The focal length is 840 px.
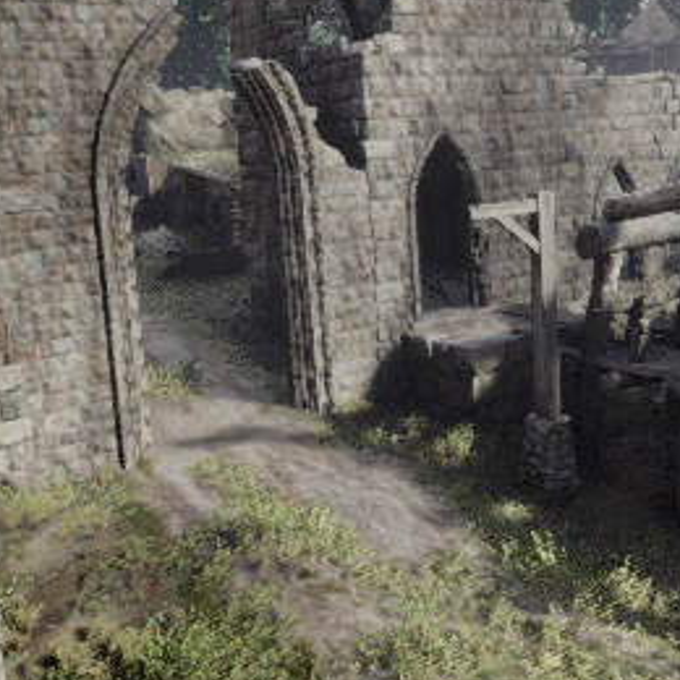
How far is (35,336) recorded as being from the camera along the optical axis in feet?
45.0

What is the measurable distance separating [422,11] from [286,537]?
35.3 ft

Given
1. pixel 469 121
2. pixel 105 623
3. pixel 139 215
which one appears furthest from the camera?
pixel 139 215

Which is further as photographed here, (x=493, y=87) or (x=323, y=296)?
(x=493, y=87)

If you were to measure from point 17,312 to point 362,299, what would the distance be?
6.68 meters

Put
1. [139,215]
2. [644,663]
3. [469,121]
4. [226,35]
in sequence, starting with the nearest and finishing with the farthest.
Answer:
1. [644,663]
2. [469,121]
3. [139,215]
4. [226,35]

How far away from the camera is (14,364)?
13213mm

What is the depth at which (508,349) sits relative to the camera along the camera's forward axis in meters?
16.2

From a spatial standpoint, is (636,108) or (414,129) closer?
(414,129)

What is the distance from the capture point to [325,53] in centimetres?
1700

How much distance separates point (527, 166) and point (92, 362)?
1052 centimetres

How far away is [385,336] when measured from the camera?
17389mm

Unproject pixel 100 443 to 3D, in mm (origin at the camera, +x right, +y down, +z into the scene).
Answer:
(-4045, 1652, 14631)

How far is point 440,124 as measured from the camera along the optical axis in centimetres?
1729

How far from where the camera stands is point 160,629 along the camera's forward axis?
1091cm

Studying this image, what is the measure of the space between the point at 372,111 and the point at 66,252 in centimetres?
658

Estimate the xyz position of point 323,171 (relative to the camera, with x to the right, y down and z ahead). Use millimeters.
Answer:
(-318, -3362, 16053)

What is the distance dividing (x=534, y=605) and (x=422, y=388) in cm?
673

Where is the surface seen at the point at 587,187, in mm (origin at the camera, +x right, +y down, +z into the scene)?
(6515, -4107, 21525)

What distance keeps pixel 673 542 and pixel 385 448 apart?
4.91 metres

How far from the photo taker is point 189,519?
43.0 feet

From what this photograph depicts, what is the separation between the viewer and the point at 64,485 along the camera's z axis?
14298mm

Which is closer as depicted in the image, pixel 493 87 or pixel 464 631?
pixel 464 631
